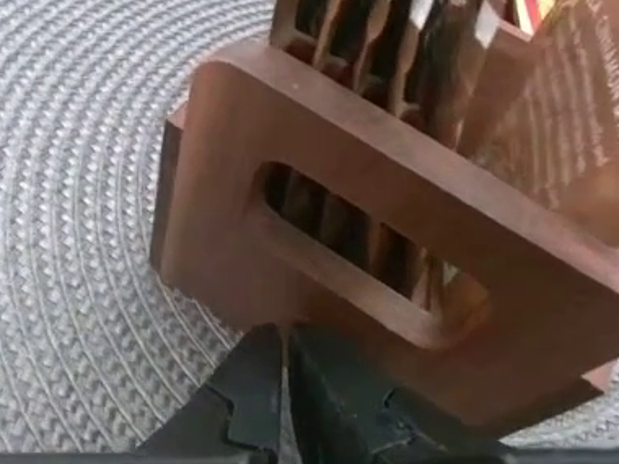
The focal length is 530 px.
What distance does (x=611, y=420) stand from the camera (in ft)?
0.498

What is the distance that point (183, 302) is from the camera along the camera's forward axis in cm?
12.8

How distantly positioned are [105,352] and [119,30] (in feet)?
0.395

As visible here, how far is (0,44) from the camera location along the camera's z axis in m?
0.158

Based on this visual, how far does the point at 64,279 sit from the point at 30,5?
111 millimetres

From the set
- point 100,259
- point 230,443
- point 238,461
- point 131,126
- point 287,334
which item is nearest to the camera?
point 238,461

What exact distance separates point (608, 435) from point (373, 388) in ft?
0.347

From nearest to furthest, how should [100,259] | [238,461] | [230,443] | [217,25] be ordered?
[238,461]
[230,443]
[100,259]
[217,25]

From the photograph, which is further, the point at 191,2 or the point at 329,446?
the point at 191,2

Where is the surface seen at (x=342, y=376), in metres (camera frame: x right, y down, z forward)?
(0.005, 0.022, 0.080)

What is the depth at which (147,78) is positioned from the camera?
6.72 inches

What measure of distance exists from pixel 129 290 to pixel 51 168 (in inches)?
1.76

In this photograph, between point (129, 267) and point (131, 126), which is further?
point (131, 126)

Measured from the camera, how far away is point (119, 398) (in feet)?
0.367

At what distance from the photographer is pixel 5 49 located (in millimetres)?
158

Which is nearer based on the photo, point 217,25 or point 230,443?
point 230,443

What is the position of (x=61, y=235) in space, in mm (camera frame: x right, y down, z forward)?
(-65, 1, 129)

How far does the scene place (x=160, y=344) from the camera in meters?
0.121

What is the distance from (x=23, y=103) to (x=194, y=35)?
0.228 ft

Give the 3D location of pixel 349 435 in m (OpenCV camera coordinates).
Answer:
(0.005, 0.027, 0.069)

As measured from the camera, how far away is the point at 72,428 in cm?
10.5

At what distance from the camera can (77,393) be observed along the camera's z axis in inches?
4.29

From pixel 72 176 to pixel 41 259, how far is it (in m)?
0.028
